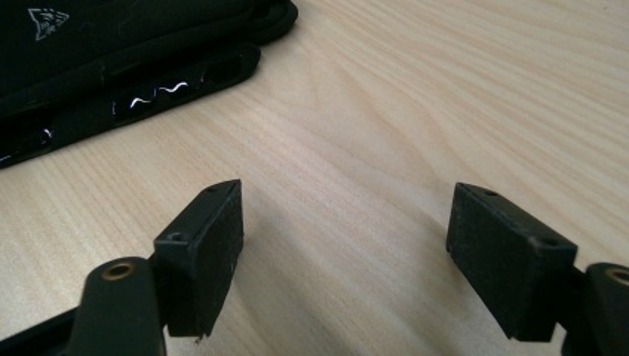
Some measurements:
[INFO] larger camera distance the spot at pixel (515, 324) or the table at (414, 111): the table at (414, 111)
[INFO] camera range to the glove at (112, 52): 12.4 cm
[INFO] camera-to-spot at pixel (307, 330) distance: 9.4 cm
